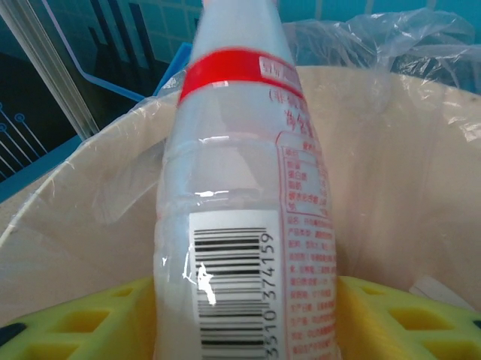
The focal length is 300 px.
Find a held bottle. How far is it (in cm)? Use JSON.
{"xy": [240, 226], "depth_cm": 6.9}
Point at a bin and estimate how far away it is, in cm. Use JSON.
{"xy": [391, 188], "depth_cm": 20.4}
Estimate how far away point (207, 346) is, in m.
0.068
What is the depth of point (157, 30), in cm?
34.9
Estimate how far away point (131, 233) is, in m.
0.194
